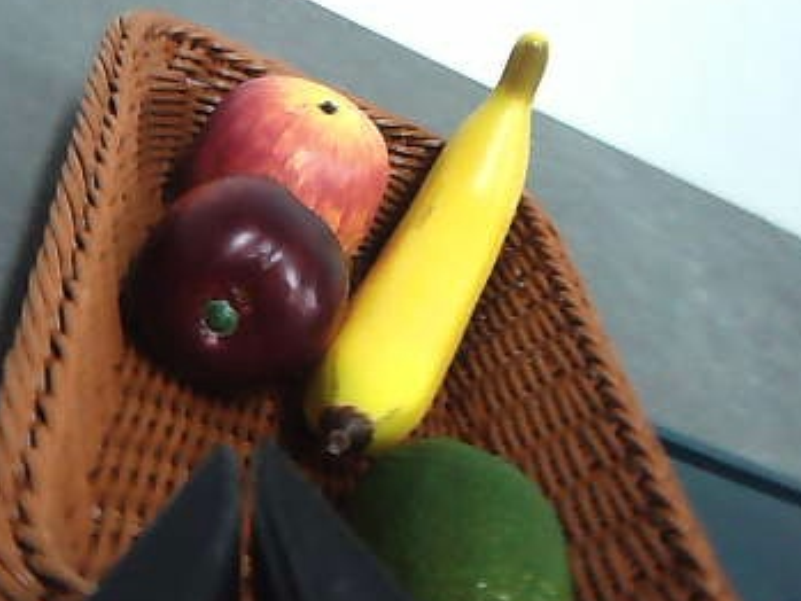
How far should the end effector advance along its axis to be level with the basket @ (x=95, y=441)? (Unit: centimeters) Reply in plain English. In the pointing direction, the distance still to close between the jaws and the basket is 13.2 cm.
In the gripper's frame of reference, is the green avocado up or down from the jaws' axis, and how much? (Unit: centimeters) Reply in plain English. Measured in the wrist cam image, the green avocado's vertical distance from the end effector's aim line is 8.0 cm down.
Report the distance the green avocado lies ahead of the fingertips along the gripper's heading. (Unit: centimeters) Reply in plain English. Counting only the direction the gripper points, the green avocado is ahead of the jaw tips by 9.7 cm.
lateral delta fingertips to the basket
(Unit: centimeters) Reply in plain English. The side offset from the fingertips to the basket works out to 4.1 cm left.
Which direction and how far sideways to align the fingertips with the green avocado? (Unit: centimeters) Reply in plain English. The horizontal offset in the image from the tool tip to the green avocado is 4.9 cm right.
